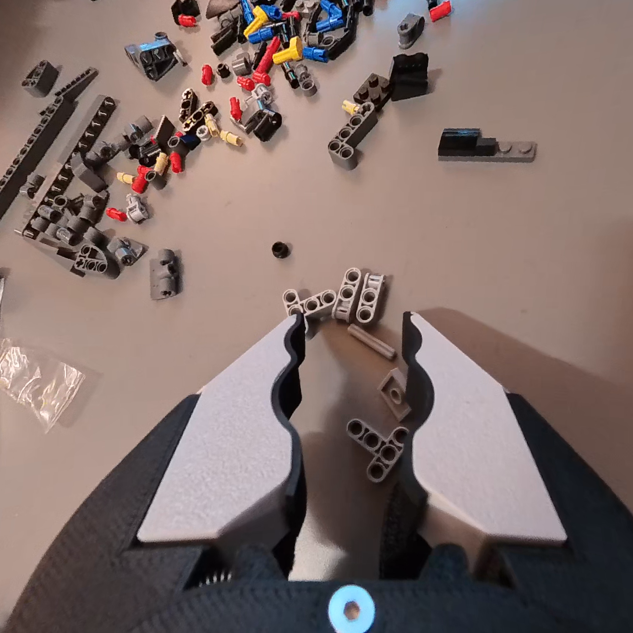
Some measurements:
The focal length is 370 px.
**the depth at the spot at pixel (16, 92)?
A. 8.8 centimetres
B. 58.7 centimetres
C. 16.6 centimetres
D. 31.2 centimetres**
D.

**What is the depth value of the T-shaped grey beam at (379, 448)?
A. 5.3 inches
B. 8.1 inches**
A.

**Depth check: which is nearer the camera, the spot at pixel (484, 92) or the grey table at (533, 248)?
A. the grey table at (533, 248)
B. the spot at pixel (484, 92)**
A.

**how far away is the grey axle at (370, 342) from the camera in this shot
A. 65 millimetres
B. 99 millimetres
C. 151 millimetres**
C.

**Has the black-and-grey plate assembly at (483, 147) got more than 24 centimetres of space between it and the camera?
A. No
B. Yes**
A.

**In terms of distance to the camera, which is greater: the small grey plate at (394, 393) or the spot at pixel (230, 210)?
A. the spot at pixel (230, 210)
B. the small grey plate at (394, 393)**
A.

